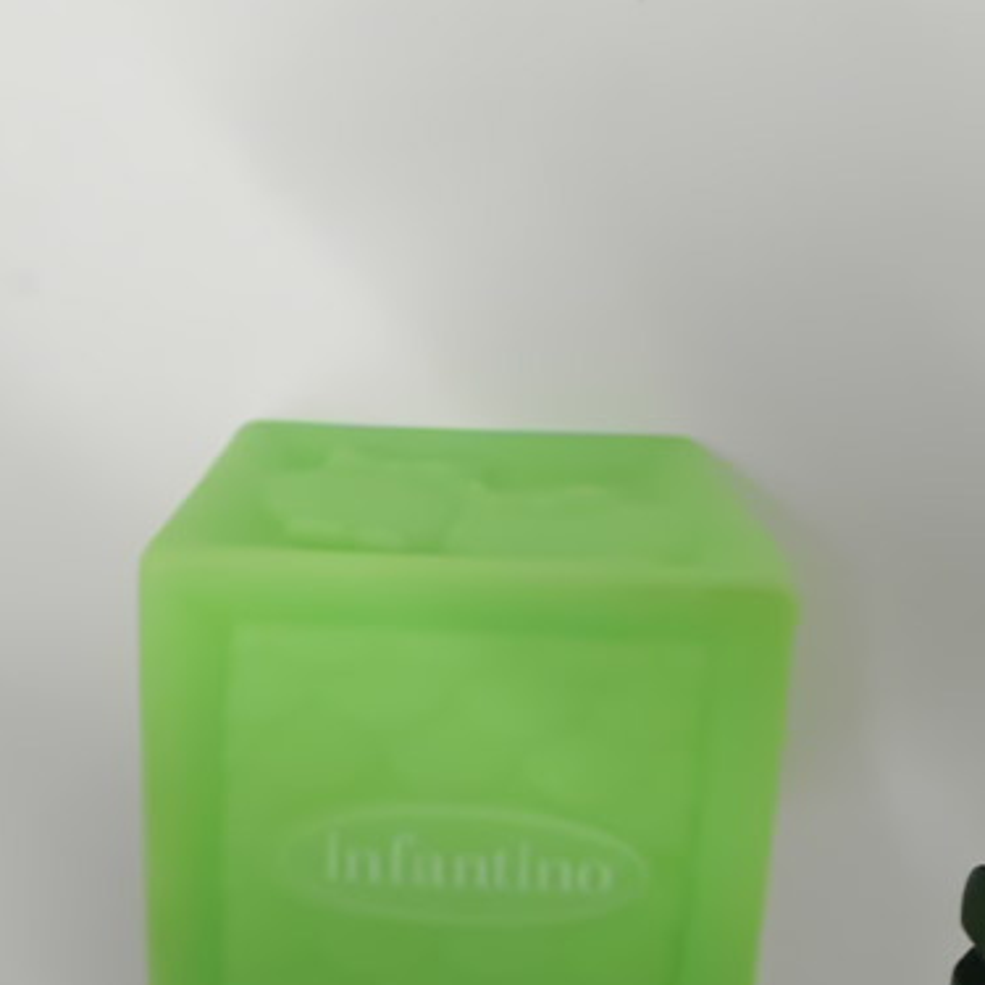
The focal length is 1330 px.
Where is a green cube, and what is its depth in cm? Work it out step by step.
Pixel: (466, 673)
Opposite edges: (149, 769), (773, 791)
Size in the image = sqrt((773 - 149)**2 + (791 - 769)**2) = 624 px
True size ~ 5.3 cm
Distance from the camera = focal length * true size / size in the image = 1330 * 5.3 / 624 = 11.3 cm
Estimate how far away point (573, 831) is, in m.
0.115
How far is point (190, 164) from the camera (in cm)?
15.0
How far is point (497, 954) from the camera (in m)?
0.118
